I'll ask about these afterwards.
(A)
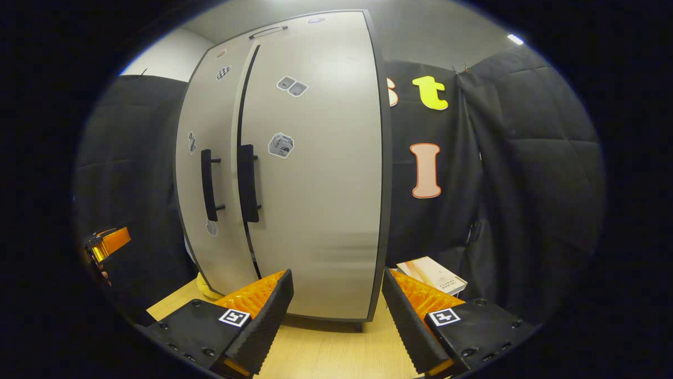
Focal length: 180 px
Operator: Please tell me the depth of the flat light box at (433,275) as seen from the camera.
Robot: 51.8 cm
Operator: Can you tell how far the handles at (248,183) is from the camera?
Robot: 23.7 cm
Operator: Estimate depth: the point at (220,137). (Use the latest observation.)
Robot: 26.0 cm
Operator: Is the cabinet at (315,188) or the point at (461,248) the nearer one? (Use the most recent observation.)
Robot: the cabinet at (315,188)
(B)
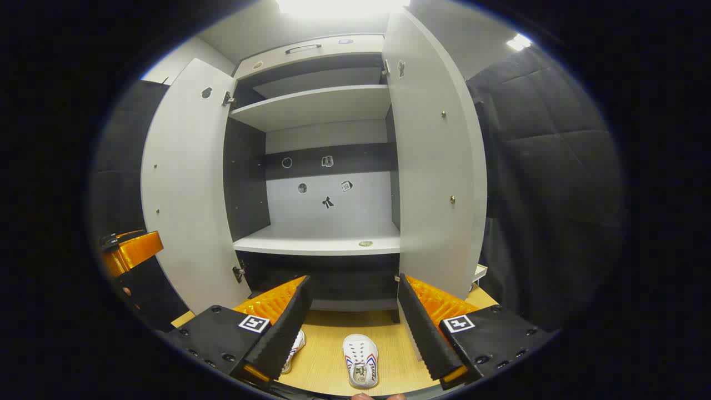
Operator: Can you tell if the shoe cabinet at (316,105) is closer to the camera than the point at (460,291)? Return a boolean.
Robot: false
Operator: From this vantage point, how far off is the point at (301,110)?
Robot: 46.2 cm
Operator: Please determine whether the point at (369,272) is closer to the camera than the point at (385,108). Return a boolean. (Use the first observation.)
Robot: false
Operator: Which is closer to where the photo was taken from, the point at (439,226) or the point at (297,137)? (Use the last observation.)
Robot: the point at (439,226)
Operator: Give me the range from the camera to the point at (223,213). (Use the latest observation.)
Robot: 38.6 cm
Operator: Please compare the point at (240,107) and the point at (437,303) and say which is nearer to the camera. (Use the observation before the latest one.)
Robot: the point at (437,303)
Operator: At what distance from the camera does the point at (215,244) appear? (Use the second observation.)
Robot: 33.0 cm
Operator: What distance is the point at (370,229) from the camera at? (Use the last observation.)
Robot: 56.7 cm
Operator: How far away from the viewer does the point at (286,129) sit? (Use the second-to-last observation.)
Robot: 25.5 cm
